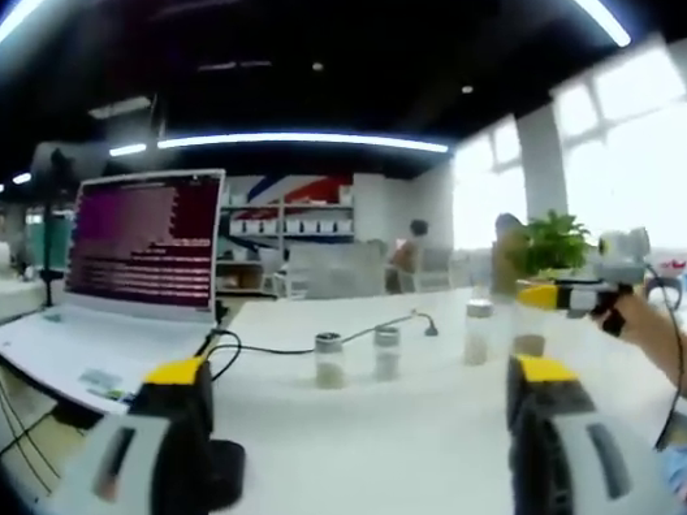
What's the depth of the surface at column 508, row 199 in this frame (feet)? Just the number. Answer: 10
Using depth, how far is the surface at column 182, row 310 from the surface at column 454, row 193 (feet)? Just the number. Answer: 15
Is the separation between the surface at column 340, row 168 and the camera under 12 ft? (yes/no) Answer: no
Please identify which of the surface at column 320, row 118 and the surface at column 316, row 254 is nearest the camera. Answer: surface at column 316, row 254
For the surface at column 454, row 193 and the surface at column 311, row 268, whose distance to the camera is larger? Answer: surface at column 454, row 193
